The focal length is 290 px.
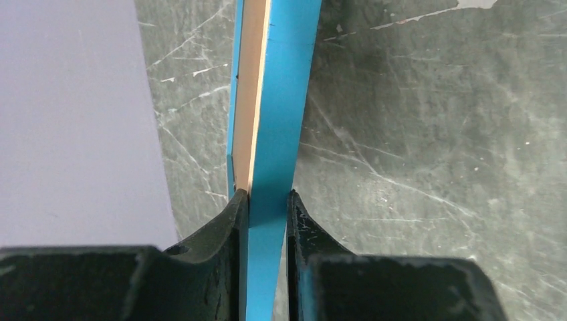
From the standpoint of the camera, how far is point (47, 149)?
486 millimetres

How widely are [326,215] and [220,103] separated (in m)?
0.252

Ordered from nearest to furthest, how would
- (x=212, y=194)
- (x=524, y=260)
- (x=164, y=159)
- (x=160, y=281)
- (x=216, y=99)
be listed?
(x=160, y=281) → (x=524, y=260) → (x=216, y=99) → (x=212, y=194) → (x=164, y=159)

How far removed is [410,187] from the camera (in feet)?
1.049

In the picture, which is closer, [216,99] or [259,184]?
[259,184]

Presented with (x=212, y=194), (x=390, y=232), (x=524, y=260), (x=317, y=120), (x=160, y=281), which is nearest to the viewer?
(x=160, y=281)

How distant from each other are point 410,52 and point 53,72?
558mm

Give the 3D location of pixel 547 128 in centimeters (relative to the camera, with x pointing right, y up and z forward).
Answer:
(22.2, 2.8, 23.9)

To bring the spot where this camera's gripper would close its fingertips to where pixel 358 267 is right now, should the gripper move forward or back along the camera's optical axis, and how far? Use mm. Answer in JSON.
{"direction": "back", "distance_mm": 116}

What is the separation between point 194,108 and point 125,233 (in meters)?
0.304

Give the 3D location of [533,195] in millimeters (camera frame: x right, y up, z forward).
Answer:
(223, -30, 254)

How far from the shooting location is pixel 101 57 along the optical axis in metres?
0.543

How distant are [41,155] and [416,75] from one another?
22.83 inches

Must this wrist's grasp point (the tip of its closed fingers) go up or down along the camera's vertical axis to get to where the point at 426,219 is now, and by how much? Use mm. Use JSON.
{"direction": "down", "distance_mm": 46}

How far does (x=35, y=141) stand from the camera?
47.4 cm

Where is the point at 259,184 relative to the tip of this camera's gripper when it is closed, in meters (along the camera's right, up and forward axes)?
(-0.005, 0.007, -0.014)

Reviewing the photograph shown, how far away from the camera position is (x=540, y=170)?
248mm

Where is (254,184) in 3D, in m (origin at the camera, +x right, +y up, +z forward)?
(-0.013, -0.010, 0.135)

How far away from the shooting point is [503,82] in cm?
25.0

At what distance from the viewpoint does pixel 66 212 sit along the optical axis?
0.512 metres

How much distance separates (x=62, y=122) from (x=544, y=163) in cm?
66.6

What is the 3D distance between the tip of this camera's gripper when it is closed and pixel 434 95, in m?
0.225

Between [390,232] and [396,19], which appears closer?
[396,19]

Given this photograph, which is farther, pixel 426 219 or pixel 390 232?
pixel 390 232

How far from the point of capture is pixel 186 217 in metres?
0.634

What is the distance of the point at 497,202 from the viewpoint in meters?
0.272

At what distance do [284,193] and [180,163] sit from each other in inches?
20.00
